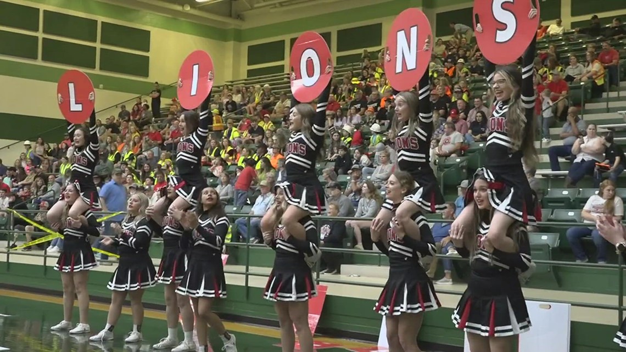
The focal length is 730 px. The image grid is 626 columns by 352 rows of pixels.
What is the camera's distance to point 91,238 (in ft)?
36.3

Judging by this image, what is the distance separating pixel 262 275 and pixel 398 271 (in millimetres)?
3392

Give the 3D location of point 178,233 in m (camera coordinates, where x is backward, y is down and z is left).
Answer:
(-6.50, 0.51, 1.19)

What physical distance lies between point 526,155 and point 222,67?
22343 millimetres

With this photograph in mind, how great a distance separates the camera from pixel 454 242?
13.1 feet

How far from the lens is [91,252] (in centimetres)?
721

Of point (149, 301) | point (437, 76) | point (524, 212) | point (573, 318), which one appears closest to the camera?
point (524, 212)

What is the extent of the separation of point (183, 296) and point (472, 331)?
10.3ft

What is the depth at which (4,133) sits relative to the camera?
67.9 feet

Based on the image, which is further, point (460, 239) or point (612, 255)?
point (612, 255)

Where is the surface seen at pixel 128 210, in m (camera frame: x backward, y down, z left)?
(-7.04, 0.33, 1.78)

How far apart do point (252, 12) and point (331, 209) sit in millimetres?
17178

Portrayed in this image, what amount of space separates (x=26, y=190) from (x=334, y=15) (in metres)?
11.2

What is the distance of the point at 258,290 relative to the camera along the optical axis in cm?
782

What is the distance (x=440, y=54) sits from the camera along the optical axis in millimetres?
17609

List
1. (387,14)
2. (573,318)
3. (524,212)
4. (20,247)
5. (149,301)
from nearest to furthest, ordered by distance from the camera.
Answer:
(524,212) < (573,318) < (149,301) < (20,247) < (387,14)

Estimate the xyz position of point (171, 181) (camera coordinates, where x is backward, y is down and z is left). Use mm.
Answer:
(-6398, 48, 1243)

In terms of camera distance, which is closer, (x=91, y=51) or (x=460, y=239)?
(x=460, y=239)

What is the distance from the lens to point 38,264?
35.6 feet

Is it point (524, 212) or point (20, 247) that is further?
point (20, 247)

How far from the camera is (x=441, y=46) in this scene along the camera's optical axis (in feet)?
59.7

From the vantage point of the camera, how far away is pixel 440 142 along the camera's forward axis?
1084 cm

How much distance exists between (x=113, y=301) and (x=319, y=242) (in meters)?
2.06
